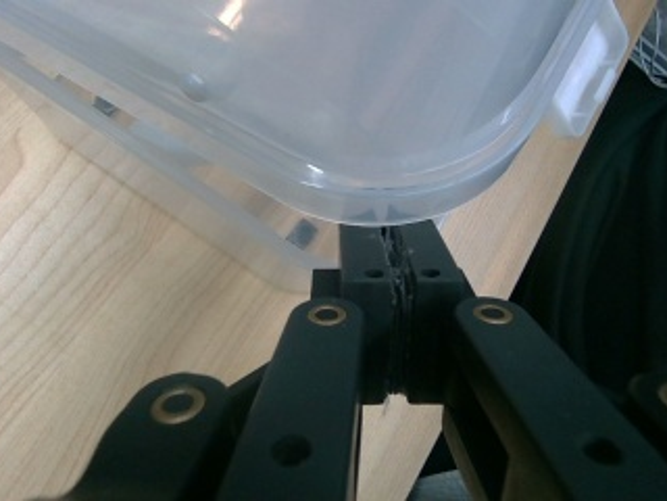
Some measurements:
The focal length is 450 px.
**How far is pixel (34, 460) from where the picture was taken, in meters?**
0.196 meters

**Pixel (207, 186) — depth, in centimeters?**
23.2 centimeters

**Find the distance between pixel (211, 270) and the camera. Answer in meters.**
0.225 meters

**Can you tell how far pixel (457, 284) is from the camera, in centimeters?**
8.5 centimeters

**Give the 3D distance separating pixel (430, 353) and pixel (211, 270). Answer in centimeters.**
16.0 centimeters

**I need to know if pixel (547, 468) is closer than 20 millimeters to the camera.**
no

